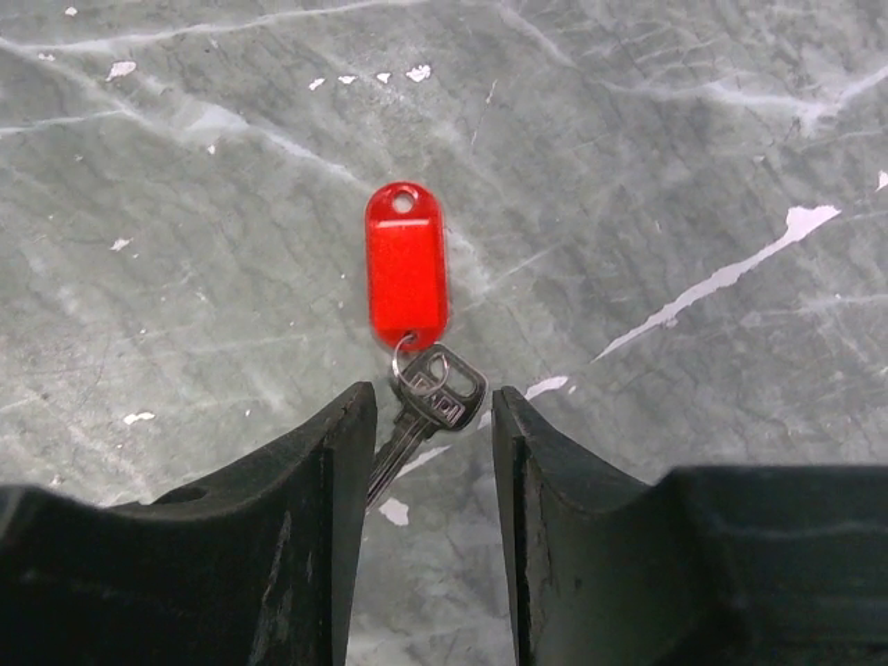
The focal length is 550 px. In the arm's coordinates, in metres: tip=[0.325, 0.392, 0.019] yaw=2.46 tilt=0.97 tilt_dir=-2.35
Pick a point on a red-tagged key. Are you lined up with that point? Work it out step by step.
Red-tagged key: at (403, 218)
Going straight down, the gripper lands at: (439, 389)
Error right in the image ≈ -0.012 m
Error up in the image ≈ 0.048 m
Image right, in the arm's axes = (cos(yaw), sin(yaw)) = (cos(2.46), sin(2.46)) = (-0.777, 0.630)
Image up, in the arm's axes = (-sin(yaw), cos(yaw)) = (-0.630, -0.777)
Move = error right · image right + error up · image up = -0.012 · (-0.777, 0.630) + 0.048 · (-0.630, -0.777) = (-0.021, -0.045) m
New position = tip + move = (0.325, 0.392) + (-0.021, -0.045) = (0.304, 0.347) m
Length of the move = √((-0.021)² + (-0.045)²) = 0.050 m
Lined up (within 0.02 m)? 0.050 ≥ 0.02, so no
